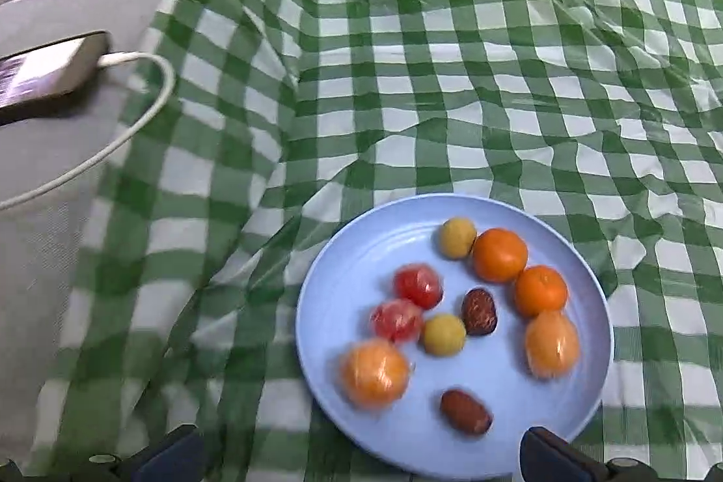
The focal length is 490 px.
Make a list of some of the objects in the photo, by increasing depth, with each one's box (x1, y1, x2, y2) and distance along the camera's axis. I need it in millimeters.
1. orange fruit: [340, 339, 411, 410], 262 mm
2. brown date: [440, 388, 492, 436], 266 mm
3. orange fruit: [525, 310, 580, 378], 274 mm
4. red fruit: [370, 298, 423, 343], 286 mm
5. green olive: [422, 314, 467, 357], 287 mm
6. orange fruit: [515, 265, 568, 319], 296 mm
7. brown date: [461, 287, 497, 336], 298 mm
8. red fruit: [394, 264, 443, 310], 298 mm
9. orange fruit: [472, 228, 528, 283], 310 mm
10. blue plate: [295, 194, 612, 479], 323 mm

